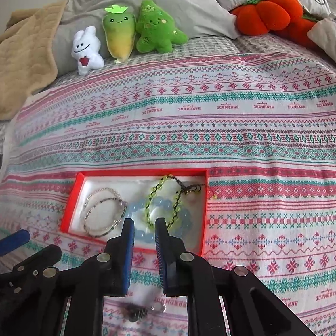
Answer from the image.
camera to pixel x=51, y=201 distance pls
1. 48.0 centimetres 2. 26.7 centimetres
Answer: 2
For my depth test, please say which of pixel x=172, y=148 and pixel x=101, y=260 is the farther object.
1. pixel x=101, y=260 2. pixel x=172, y=148
Answer: 2
Which is at a greater distance from the camera, pixel x=67, y=56 or pixel x=247, y=77?
1. pixel x=247, y=77 2. pixel x=67, y=56
Answer: 2
Can you tell how far pixel x=102, y=165 is from the camera?
1. 14.3 centimetres 2. 29.4 centimetres 3. 20.5 centimetres 4. 10.0 centimetres
Answer: 2
Work out how far pixel x=264, y=88 is from the camera's viewpoint.
1. 44.1 centimetres 2. 28.7 centimetres
Answer: 2
Please estimate how far pixel x=51, y=201 lies from pixel x=247, y=77.
1. 45.1 centimetres 2. 24.7 centimetres
Answer: 1
